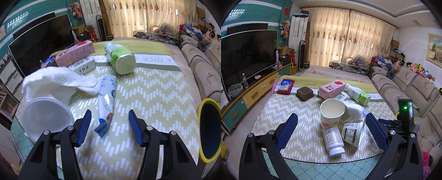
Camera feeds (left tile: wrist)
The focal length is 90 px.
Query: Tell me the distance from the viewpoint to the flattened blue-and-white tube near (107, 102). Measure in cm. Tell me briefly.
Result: 13.2 centimeters.
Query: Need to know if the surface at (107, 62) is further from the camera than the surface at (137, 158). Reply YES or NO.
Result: YES
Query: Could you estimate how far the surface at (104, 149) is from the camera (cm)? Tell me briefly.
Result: 10.8 centimeters or so.
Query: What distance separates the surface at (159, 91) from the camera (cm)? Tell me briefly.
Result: 15.7 centimeters from the camera.
